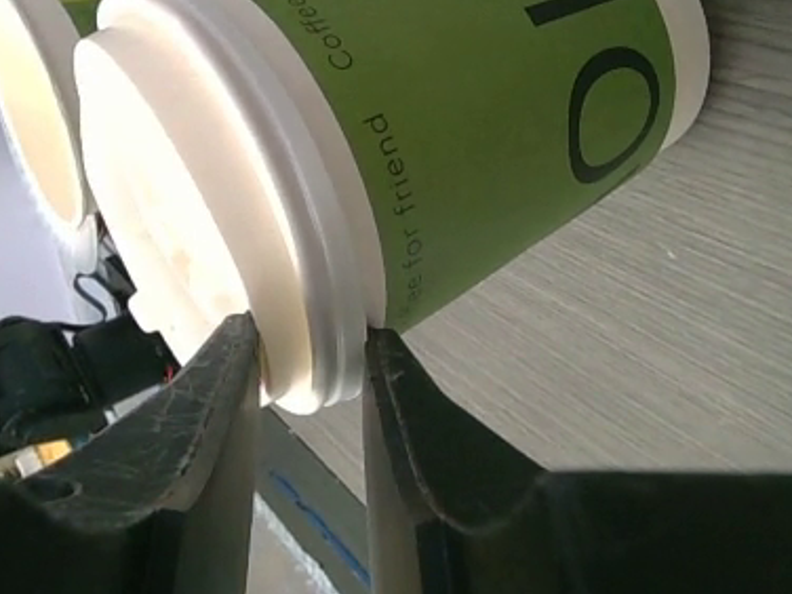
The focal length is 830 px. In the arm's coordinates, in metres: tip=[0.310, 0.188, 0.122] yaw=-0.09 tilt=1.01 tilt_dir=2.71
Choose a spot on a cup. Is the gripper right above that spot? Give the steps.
Cup: pixel (327, 144)
Where the gripper would land: (523, 248)
Offset right in the image ≈ 0.000 m
Offset up in the image ≈ 0.039 m
Image right, in the arm's axes = (cos(yaw), sin(yaw)) = (cos(-0.09), sin(-0.09)) = (0.996, -0.090)
Image up, in the arm's axes = (-sin(yaw), cos(yaw)) = (0.090, 0.996)
Move = offset right × image right + offset up × image up = 0.000 × (0.996, -0.090) + 0.039 × (0.090, 0.996) = (0.004, 0.039) m
New position = tip + move = (0.310, 0.188) + (0.004, 0.039) = (0.314, 0.227) m
Distance to move = √(0.004² + 0.039²) = 0.039 m
Lined up (within 0.02 m)? 0.039 ≥ 0.02, so no
